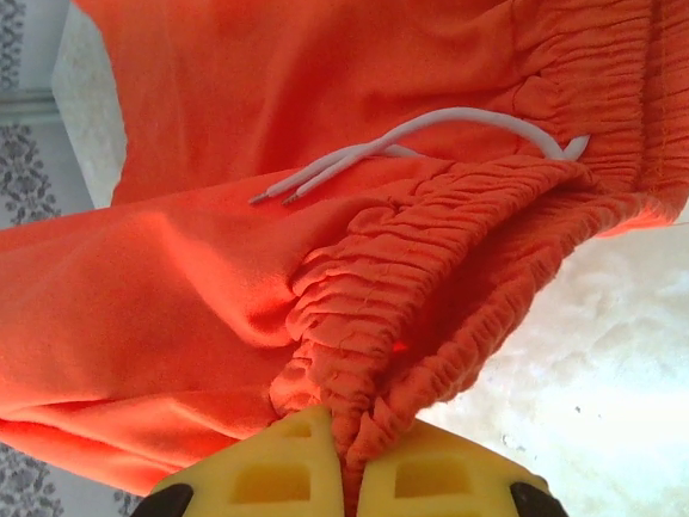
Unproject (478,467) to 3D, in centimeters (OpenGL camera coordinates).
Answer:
(1.9, -3.0, -6.8)

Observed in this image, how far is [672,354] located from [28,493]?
2.602ft

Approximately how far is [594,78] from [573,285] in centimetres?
8.8

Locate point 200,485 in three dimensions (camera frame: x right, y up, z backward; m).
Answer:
(-0.020, -0.031, -0.063)

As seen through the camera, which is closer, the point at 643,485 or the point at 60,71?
the point at 643,485

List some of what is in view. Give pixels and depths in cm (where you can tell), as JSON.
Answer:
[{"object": "red-orange shorts", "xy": [256, 84]}, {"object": "white drawstring", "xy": [463, 115], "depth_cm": 17.5}]

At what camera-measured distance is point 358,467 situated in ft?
0.226

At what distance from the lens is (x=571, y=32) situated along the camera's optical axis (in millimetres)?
155

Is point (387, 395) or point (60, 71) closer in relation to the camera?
point (387, 395)

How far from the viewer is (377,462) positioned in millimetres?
70

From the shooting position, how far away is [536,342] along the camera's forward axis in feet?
0.728

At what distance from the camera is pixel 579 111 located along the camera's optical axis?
0.155 m

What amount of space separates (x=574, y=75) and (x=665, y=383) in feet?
0.409

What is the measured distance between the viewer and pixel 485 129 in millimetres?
175

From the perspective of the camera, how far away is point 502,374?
9.52 inches

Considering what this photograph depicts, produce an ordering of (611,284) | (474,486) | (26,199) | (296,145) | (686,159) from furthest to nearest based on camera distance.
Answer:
(26,199), (296,145), (611,284), (686,159), (474,486)

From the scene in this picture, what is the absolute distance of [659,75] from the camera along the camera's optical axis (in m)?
0.146

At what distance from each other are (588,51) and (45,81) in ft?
2.658
